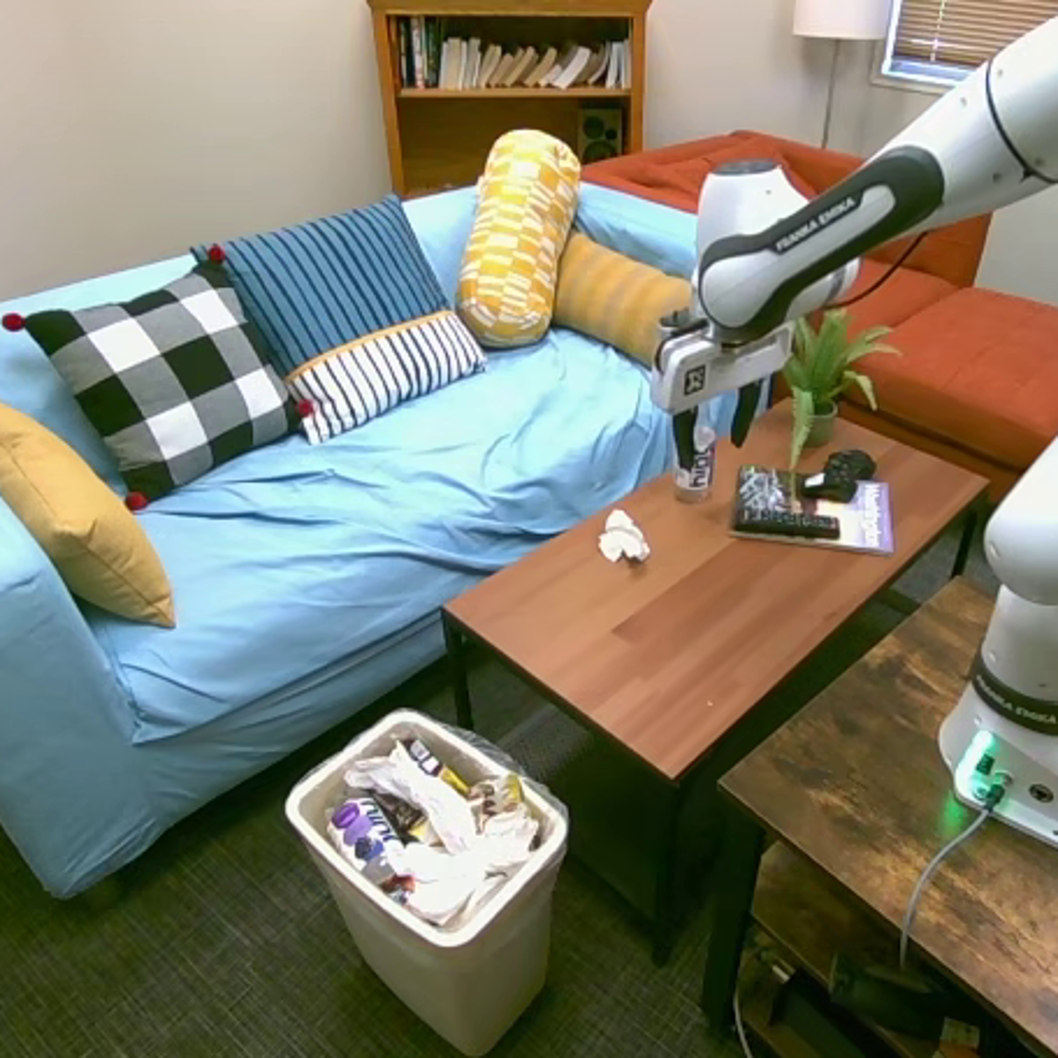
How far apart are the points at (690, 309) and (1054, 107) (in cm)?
43.0
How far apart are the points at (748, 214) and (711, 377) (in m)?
0.187
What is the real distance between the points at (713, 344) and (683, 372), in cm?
4.8
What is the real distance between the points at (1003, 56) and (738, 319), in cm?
29.1
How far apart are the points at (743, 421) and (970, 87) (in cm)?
49.2
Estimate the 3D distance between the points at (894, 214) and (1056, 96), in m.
0.136
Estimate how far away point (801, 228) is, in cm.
78.7
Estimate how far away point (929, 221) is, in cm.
74.4
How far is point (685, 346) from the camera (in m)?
0.993
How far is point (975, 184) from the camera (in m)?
0.719
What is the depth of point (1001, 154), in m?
0.699
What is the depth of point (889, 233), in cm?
74.8
